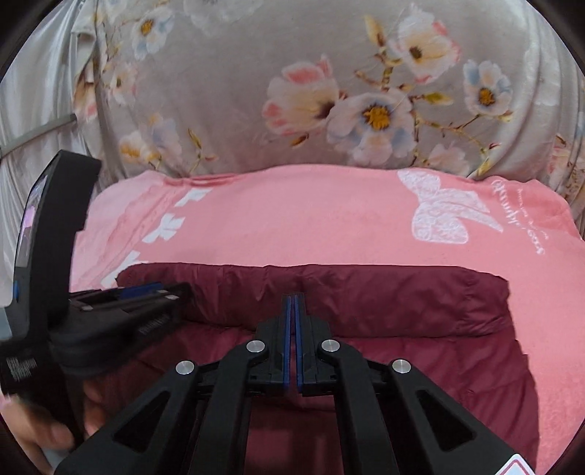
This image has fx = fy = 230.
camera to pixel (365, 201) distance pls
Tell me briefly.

The camera is 410 mm from pixel (365, 201).

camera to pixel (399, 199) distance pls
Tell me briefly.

The camera is 413 mm from pixel (399, 199).

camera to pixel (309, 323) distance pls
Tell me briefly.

The camera is 95 mm from pixel (309, 323).

